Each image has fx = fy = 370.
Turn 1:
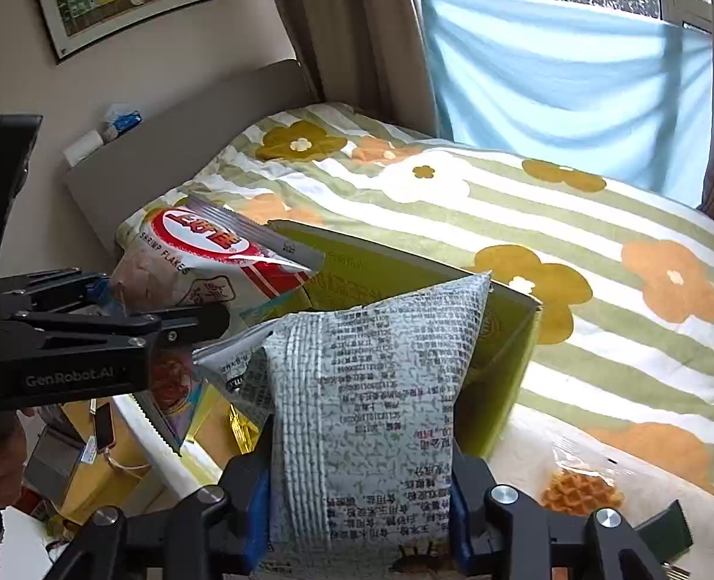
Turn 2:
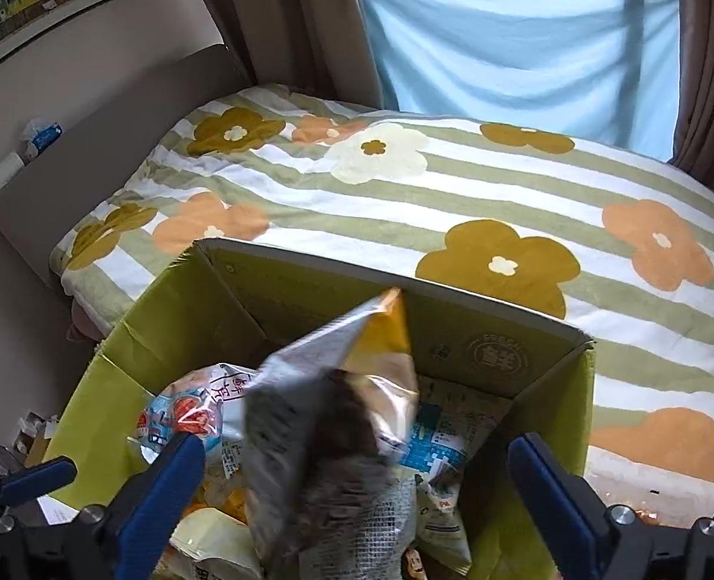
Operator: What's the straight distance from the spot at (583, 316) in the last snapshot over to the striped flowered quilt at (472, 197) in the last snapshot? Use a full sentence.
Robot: The striped flowered quilt at (472, 197) in the last snapshot lies at a distance from the spot at (583, 316) in the last snapshot of about 13.6 in.
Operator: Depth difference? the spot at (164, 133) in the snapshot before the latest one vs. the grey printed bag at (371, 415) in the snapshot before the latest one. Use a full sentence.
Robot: With the grey printed bag at (371, 415) in the snapshot before the latest one set to zero depth, the spot at (164, 133) in the snapshot before the latest one sits at 36.8 in.
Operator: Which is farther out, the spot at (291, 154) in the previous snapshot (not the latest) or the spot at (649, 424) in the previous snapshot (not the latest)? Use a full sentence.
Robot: Out of the spot at (291, 154) in the previous snapshot (not the latest) and the spot at (649, 424) in the previous snapshot (not the latest), the one further from the camera is the spot at (291, 154) in the previous snapshot (not the latest).
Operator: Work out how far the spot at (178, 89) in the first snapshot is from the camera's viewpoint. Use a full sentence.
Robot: The scene depth at the spot at (178, 89) in the first snapshot is 41.6 in.
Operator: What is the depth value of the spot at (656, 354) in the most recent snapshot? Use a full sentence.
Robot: From the look of it, the spot at (656, 354) in the most recent snapshot is 16.7 in from the camera.
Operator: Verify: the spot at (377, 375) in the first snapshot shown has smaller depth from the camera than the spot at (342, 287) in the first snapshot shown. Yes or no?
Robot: Yes
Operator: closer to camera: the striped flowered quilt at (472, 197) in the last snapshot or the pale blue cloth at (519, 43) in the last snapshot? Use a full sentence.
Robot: In the comparison between the striped flowered quilt at (472, 197) in the last snapshot and the pale blue cloth at (519, 43) in the last snapshot, the closer to the camera is the striped flowered quilt.
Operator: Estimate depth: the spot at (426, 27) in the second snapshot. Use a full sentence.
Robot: The estimated depth of the spot at (426, 27) in the second snapshot from the camera is 39.5 in.
